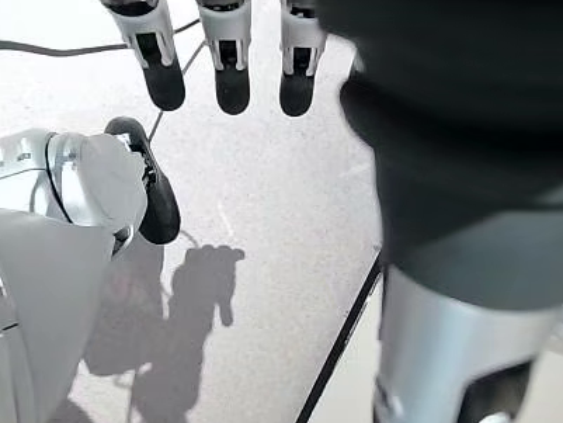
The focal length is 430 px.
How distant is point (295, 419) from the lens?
31.68 inches

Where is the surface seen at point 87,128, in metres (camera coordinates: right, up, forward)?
(-0.307, 0.130, 0.670)

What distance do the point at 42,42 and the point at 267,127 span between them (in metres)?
0.365

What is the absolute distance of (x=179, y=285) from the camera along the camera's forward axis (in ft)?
2.451

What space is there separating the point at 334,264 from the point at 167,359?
0.349 metres

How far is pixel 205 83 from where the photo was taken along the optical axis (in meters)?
0.727

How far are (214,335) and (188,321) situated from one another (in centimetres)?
5.3

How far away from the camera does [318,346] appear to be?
2.673 ft

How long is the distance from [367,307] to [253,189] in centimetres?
31.4

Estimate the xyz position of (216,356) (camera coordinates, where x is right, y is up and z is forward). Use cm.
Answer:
(-12.0, -26.3, 77.2)

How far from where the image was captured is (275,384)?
0.798m

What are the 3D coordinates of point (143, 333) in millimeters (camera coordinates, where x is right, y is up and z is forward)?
(-245, -215, 740)

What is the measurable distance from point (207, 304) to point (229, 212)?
17.0 centimetres

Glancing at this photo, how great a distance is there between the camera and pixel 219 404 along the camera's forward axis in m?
0.776

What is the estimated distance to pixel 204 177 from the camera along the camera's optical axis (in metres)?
0.739

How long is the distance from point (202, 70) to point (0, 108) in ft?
1.028

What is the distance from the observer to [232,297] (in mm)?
772

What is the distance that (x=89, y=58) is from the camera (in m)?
0.659
